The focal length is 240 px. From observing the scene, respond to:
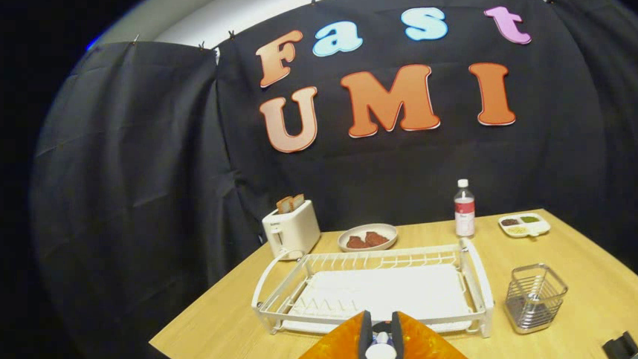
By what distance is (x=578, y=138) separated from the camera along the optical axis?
0.489 meters

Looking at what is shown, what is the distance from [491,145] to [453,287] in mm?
611

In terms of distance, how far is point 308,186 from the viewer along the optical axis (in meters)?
1.026

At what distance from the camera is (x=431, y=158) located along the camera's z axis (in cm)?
79.3

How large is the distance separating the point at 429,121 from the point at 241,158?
2.700 ft

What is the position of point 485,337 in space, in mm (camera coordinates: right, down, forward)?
(219, 249, 207)

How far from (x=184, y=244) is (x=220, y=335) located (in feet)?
2.039

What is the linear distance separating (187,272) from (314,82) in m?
1.021

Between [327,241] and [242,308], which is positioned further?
[327,241]

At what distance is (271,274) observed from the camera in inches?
25.09

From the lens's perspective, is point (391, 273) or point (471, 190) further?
point (471, 190)

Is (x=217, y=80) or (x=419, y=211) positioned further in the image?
(x=217, y=80)

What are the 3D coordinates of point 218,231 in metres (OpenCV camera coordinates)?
(-0.462, 0.243, 1.013)

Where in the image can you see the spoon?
[381, 353]

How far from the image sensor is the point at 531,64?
0.548 meters

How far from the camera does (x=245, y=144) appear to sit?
108.7 cm

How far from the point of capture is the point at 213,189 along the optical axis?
1.059 meters

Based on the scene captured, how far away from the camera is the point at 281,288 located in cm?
43.7

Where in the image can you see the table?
(588,293)
